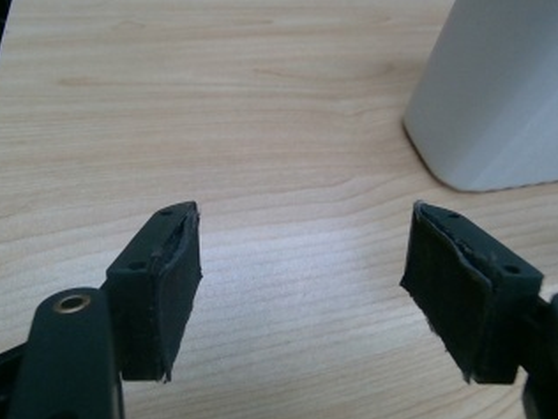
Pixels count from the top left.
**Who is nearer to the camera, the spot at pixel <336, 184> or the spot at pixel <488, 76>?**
the spot at pixel <488, 76>

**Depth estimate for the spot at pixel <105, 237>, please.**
Its depth is about 168 mm.

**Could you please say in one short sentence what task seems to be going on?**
The open gripper may be moving over the table to pick something up, but the exact task isn't clear.

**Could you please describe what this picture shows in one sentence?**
Two black gripper fingers are held open above a light wooden surface, with part of a smooth pale grey object at the upper right.

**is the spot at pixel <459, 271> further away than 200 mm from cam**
nope

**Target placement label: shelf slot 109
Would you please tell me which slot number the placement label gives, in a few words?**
Shelf slot 109

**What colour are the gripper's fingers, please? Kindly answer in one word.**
Black

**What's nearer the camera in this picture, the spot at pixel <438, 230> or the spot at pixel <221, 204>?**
That's the spot at pixel <438, 230>.

